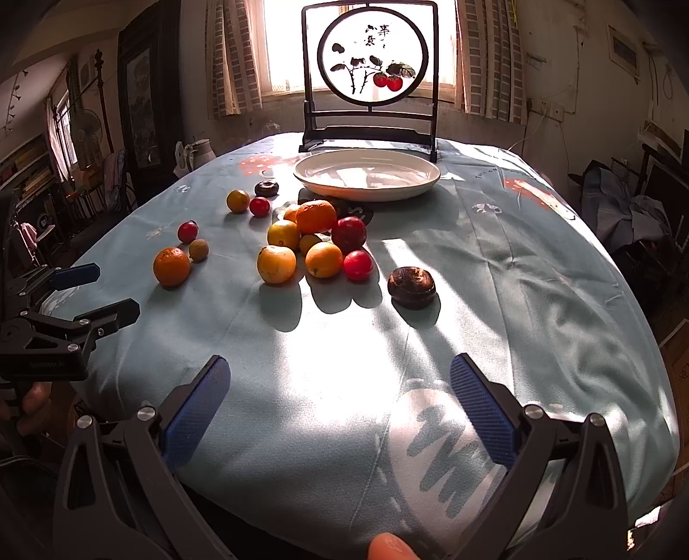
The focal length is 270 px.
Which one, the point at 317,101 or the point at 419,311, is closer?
the point at 419,311

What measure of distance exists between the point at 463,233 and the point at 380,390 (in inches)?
9.47

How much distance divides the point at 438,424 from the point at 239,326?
0.174 m

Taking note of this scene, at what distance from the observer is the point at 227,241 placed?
1.076 ft

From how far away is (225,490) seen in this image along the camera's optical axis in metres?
0.105

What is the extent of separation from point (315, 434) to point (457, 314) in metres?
0.150

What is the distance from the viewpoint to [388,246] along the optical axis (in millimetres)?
297

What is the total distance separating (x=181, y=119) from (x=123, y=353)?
70.74 inches

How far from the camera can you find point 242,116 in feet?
4.113

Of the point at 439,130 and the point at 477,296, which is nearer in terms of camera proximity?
the point at 477,296

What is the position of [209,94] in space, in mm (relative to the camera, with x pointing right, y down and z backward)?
(-717, -1014, -1036)

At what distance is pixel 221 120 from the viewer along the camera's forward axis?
1.286m

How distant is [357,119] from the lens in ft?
3.730

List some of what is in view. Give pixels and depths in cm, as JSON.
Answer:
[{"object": "wrinkled dark-brown fruit", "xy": [411, 282], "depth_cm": 22.3}]

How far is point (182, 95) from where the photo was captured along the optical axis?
46.88 inches

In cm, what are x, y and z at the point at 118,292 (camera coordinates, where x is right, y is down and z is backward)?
(-29.1, 1.4, -25.6)

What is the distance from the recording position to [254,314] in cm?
22.8

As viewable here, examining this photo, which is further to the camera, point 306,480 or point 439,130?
point 439,130
